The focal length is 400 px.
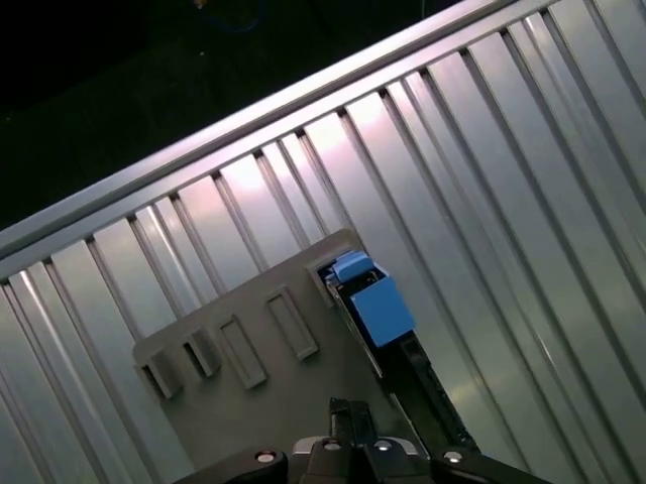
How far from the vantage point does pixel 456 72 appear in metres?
0.341

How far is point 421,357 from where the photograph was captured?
0.183 metres

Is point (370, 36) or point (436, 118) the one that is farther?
point (370, 36)

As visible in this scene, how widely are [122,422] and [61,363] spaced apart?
0.071m

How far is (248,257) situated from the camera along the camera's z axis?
33.4 centimetres

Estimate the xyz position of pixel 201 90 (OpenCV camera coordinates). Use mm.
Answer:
(-349, -448, 1134)

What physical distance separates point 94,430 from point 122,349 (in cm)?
7.1

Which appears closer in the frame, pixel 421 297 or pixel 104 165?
pixel 421 297

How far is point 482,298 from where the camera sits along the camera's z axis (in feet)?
1.109

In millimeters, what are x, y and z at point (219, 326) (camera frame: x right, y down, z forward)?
(-82, 62, 315)

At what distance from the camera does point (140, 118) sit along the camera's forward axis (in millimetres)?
1134

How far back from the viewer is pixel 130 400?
32.9 centimetres

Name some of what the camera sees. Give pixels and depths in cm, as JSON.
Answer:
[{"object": "slotted disk", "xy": [373, 301], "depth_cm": 17.9}]

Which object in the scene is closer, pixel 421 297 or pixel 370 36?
pixel 421 297

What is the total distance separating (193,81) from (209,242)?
3.182 ft

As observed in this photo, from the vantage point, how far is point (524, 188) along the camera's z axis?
13.41 inches

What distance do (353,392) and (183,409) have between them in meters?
0.140

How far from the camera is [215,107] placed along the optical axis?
44.57 inches
